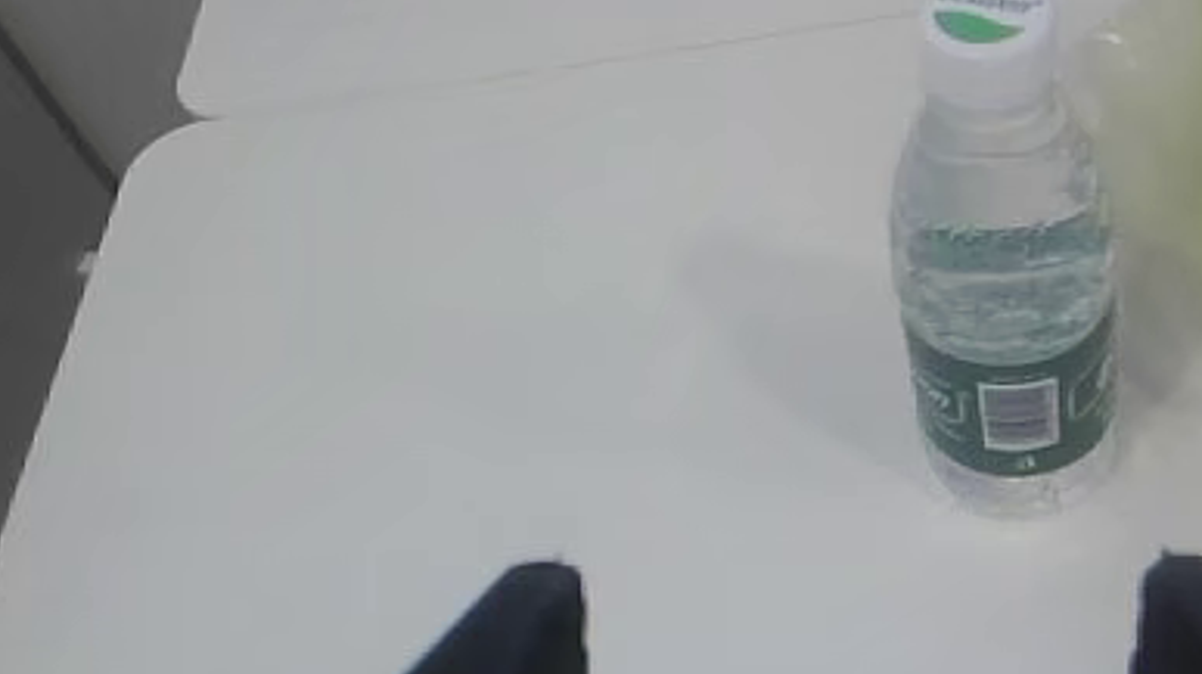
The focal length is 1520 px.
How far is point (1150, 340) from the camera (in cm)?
48.4
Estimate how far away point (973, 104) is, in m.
0.34
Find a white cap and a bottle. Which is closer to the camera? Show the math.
White cap: at (989, 23), depth: about 33.1 cm
Bottle: at (1001, 222), depth: about 36.5 cm
Depths: 33.1 < 36.5
Closer: white cap
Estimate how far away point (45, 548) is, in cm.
49.7
